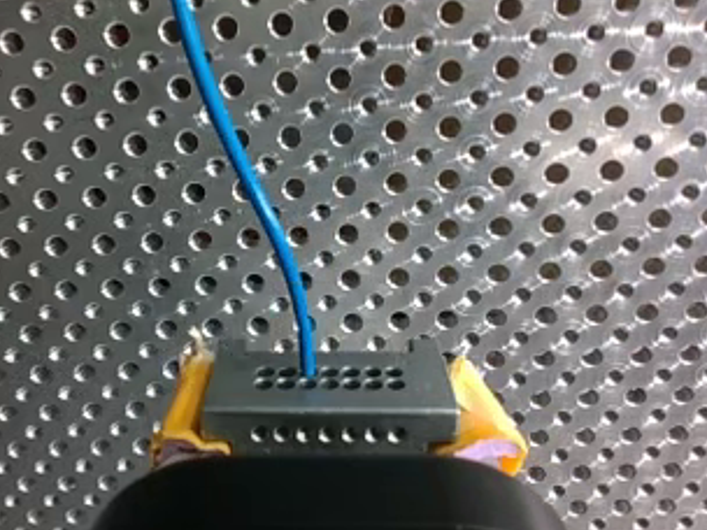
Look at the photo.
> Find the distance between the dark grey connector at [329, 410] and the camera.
116 mm.
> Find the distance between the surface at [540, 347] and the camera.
299 mm.
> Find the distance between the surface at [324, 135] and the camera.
267 mm.
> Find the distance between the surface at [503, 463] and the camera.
125 mm.
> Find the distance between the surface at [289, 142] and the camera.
271 mm.
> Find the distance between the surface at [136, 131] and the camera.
267 mm.
